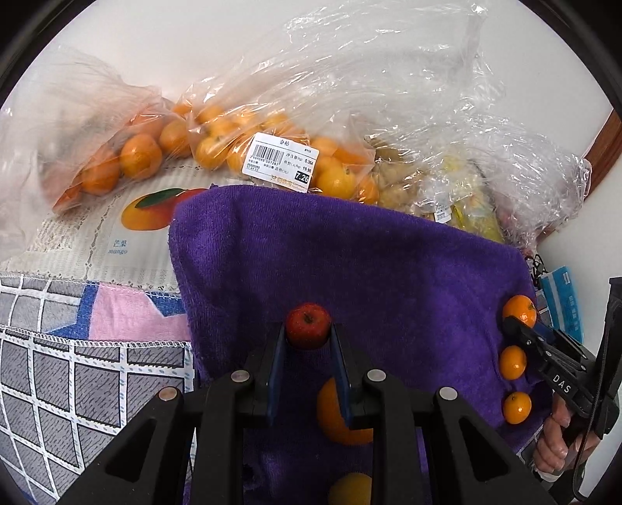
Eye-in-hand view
The mango box at (x=128, y=224) sits deeper in the scene than the small red apple at (x=308, y=324), by 0.9 in.
In the comparison between the spot at (x=225, y=189) and the purple towel at (x=369, y=264), the closer to the camera is the spot at (x=225, y=189).
The small red apple at (x=308, y=324) lies at a distance from the spot at (x=331, y=69) of about 7.3 in.
